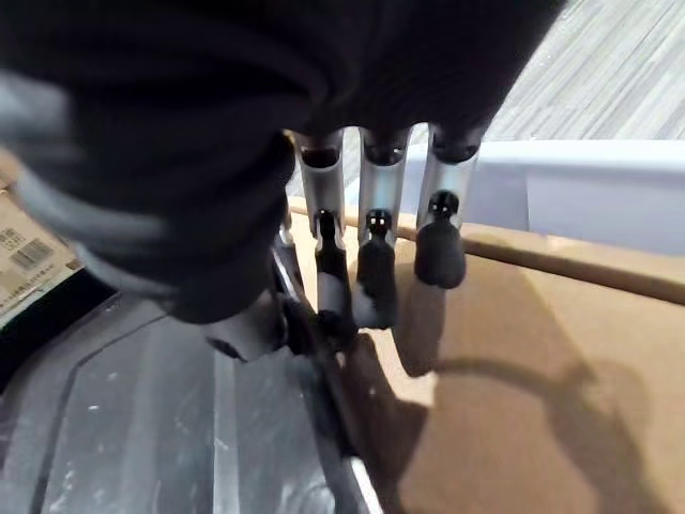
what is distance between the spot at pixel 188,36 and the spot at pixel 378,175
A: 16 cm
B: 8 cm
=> B: 8 cm
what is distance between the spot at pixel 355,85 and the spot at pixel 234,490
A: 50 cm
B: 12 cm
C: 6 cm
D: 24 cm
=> B: 12 cm
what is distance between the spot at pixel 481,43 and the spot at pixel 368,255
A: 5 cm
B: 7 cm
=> B: 7 cm
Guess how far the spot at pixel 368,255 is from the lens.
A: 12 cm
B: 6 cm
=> A: 12 cm
